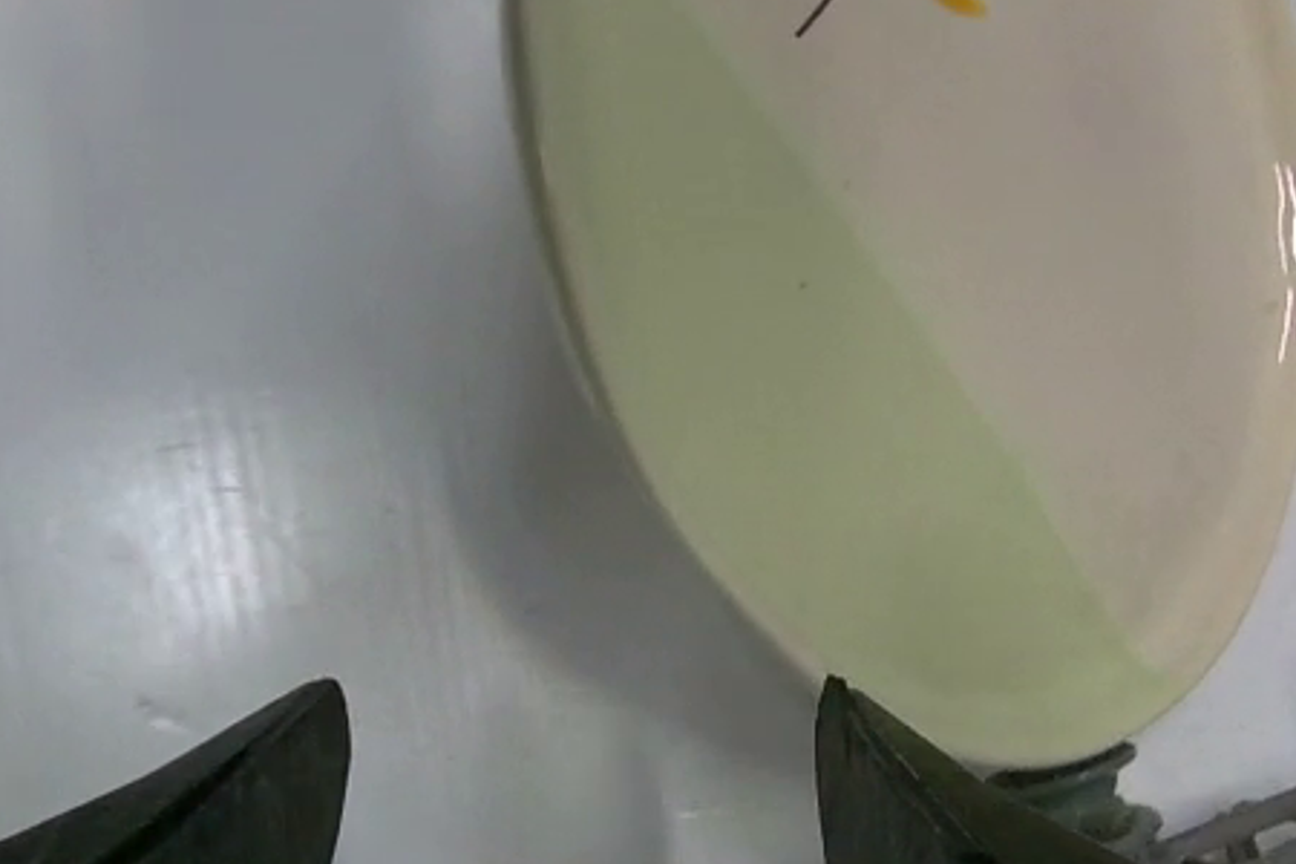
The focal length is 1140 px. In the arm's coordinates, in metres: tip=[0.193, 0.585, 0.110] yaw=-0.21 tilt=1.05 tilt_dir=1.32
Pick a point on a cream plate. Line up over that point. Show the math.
Cream plate: at (928, 180)
Spot straight below the gripper: (563, 732)
Offset right in the picture ≈ 0.056 m
Offset up in the picture ≈ 0.086 m
Picture right, in the arm's axes = (cos(yaw), sin(yaw)) = (cos(-0.21), sin(-0.21)) = (0.978, -0.208)
Picture up, in the arm's axes = (-sin(yaw), cos(yaw)) = (0.208, 0.978)
Move = offset right * picture right + offset up * picture up = 0.056 * (0.978, -0.208) + 0.086 * (0.208, 0.978) = (0.073, 0.072) m
Goal = tip + move = (0.193, 0.585) + (0.073, 0.072) = (0.266, 0.657) m
Distance to move = sqrt(0.073^2 + 0.072^2) = 0.103 m
Lined up to begin with (within 0.02 m)? 0.103 >= 0.02, so no
